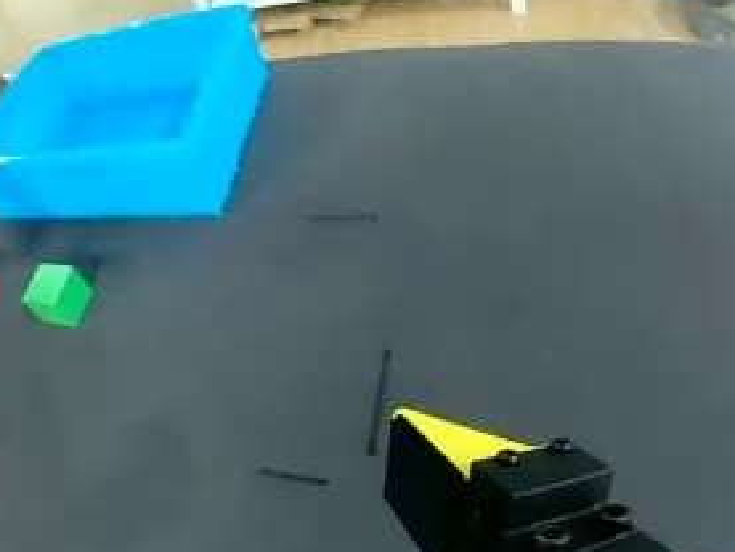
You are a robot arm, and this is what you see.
Need the closer of the point at (x=521, y=508) and the point at (x=155, y=6) to the camera.
Answer:
point at (x=521, y=508)
So how far away from us is the point at (x=240, y=152) in this picture? Report lengths in centimeters.
Answer:
40.4
Work out which of the point at (x=566, y=144) and the point at (x=322, y=391) is closer to the camera.
Answer:
point at (x=322, y=391)
Estimate depth: the point at (x=547, y=136). Report lengths in centimeters.
Answer:
36.7
How much is the distance from the point at (x=240, y=152) to the point at (x=566, y=144)? Report lengths in centimeters.
Answer:
23.7
What's the z-distance of the point at (x=585, y=216) from the camera? Report lengths in centimeters.
Answer:
32.6
how far is it the point at (x=521, y=508) to the point at (x=547, y=136)
Report lengths in centimeters.
Answer:
33.3
